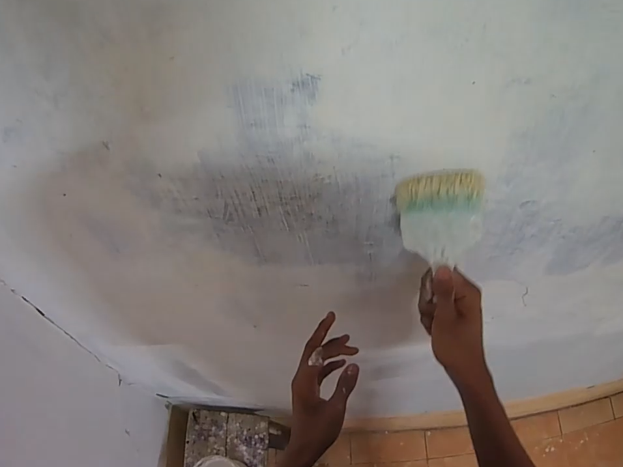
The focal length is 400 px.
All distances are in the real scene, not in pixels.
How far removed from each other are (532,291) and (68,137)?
570mm

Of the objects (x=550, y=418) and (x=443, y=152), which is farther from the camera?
(x=550, y=418)

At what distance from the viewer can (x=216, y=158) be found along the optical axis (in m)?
0.32

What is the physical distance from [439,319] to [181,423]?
1163 mm

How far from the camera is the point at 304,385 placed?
43.4 cm

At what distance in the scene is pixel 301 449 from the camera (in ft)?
1.32

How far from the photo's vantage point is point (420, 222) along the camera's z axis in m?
0.34

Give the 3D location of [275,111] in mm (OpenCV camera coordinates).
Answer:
(-27, -87, 278)

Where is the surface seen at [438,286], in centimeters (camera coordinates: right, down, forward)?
(11.9, 5.1, 36.4)

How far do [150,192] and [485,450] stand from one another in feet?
1.45

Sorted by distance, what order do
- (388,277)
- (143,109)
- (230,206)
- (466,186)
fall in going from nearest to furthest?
(143,109) < (466,186) < (230,206) < (388,277)

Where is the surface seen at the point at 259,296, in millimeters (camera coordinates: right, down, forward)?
(-68, 82, 515)

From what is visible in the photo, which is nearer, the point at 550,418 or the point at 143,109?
the point at 143,109

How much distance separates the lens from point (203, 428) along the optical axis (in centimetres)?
108.9

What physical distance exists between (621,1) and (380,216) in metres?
0.27

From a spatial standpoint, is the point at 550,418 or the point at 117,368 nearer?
the point at 117,368

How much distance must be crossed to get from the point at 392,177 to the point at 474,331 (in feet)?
0.59

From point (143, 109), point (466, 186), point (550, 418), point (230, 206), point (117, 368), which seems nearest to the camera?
point (143, 109)

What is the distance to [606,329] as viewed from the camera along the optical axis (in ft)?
2.05

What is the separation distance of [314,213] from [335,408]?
0.693 ft

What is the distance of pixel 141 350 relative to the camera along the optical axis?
2.520 feet

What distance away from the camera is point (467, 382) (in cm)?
37.3

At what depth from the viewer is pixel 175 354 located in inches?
30.58
